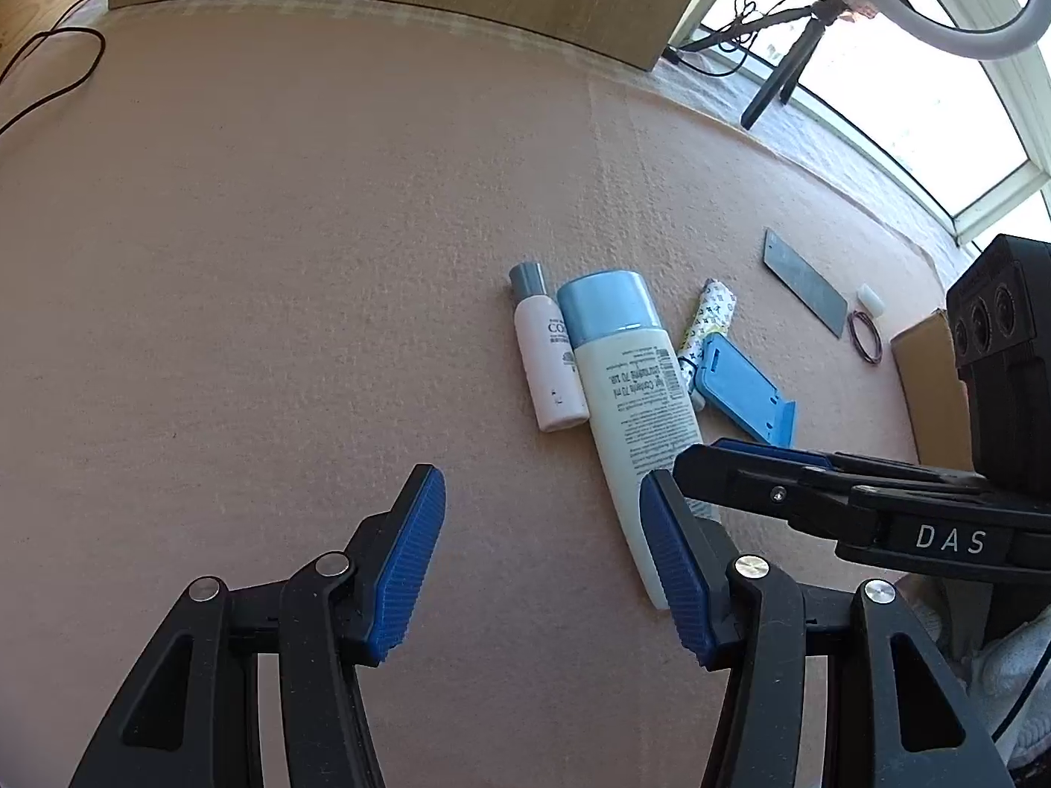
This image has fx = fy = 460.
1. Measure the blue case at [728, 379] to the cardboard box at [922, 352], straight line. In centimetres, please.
~25.4 centimetres
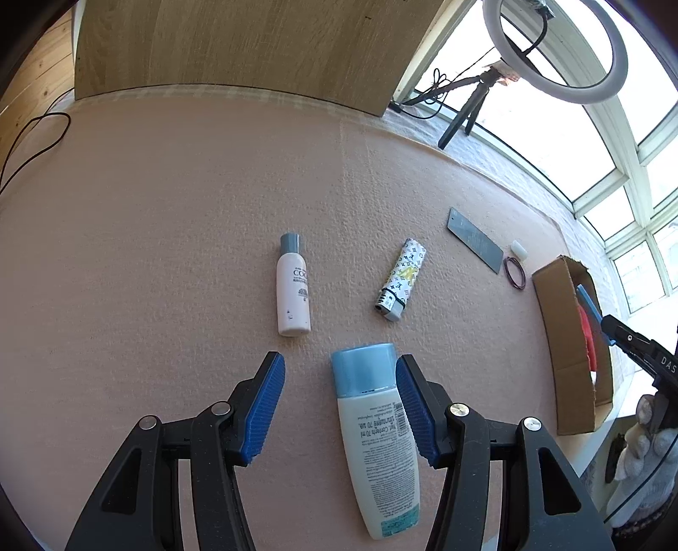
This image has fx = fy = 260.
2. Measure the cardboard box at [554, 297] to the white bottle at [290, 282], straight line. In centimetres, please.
~34.9 centimetres
